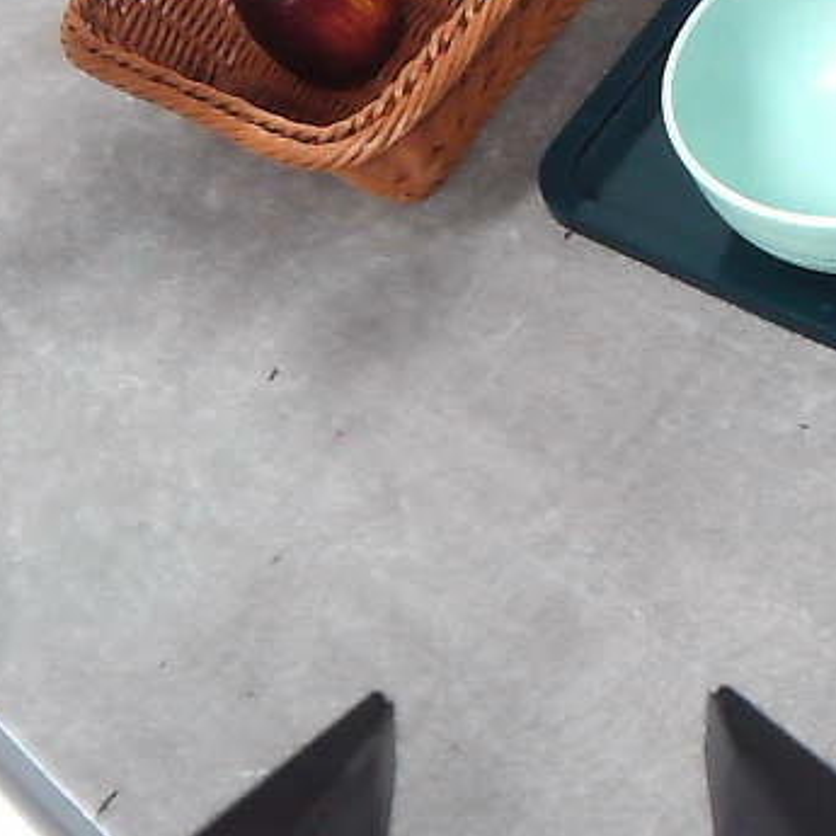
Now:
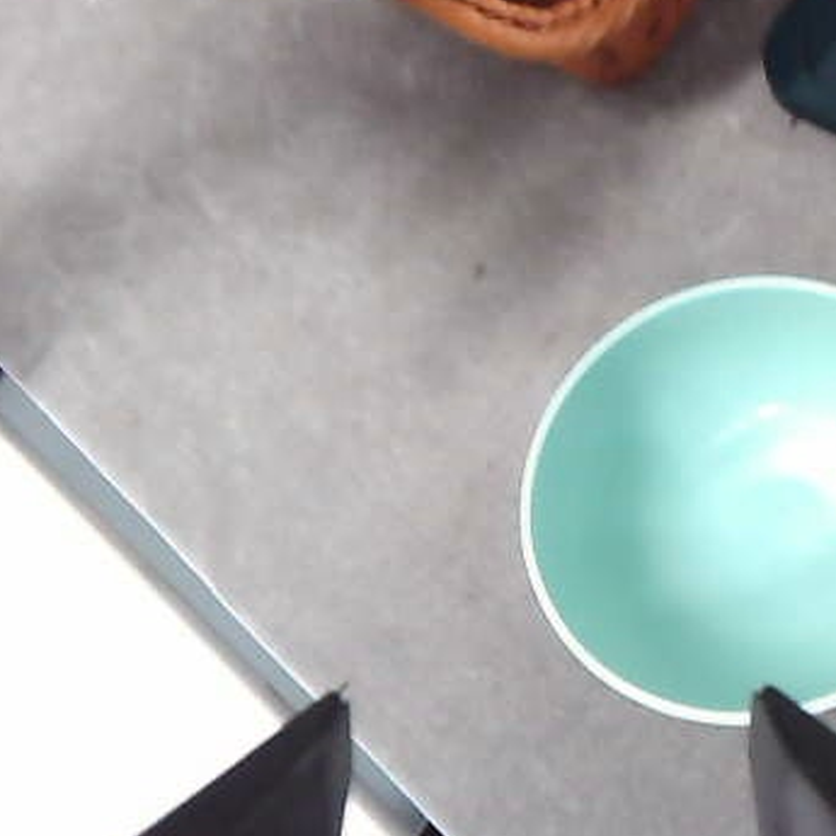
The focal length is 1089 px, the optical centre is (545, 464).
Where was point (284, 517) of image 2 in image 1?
[62, 623]
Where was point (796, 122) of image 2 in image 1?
[569, 234]
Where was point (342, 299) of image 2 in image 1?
[137, 404]
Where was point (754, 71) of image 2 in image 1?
[532, 190]
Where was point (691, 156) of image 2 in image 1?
[475, 265]
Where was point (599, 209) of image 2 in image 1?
[389, 314]
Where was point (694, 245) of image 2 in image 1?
[476, 345]
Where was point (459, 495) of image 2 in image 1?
[242, 592]
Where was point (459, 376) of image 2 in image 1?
[248, 475]
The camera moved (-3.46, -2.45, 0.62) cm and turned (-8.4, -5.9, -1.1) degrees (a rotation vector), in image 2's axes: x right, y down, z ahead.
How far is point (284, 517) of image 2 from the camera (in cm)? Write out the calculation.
In image 1: (62, 623)
Lens distortion: small
With the camera's turn undone = (62, 623) rotated by (8.4, 5.9, 1.1) degrees = (194, 451)
Shift in x = 194 − 284 = -90 px
Pixels from centre = 194 − 545 = -351 px
Depth = (focal length × move right − pixels from centre × move ahead) / shift = (1089 × (-3.46) − (-351) × 0.62) / (-90) = (-3767.94 − (-217.62)) / (-90) = -3550.32 / (-90) = 39.4 cm
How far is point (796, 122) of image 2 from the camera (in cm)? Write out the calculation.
In image 1: (569, 234)
Lens distortion: small
With the camera's turn undone = (569, 234) rotated by (8.4, 5.9, 1.1) degrees = (692, 60)
Shift in x = 692 − 796 = -104 px
Pixels from centre = 692 − 545 = 147 px
Depth = (focal length × move right − pixels from centre × move ahead) / shift = (1089 × (-3.46) − 147 × 0.62) / (-104) = (-3767.94 − 91.14) / (-104) = -3859.08 / (-104) = 37.1 cm
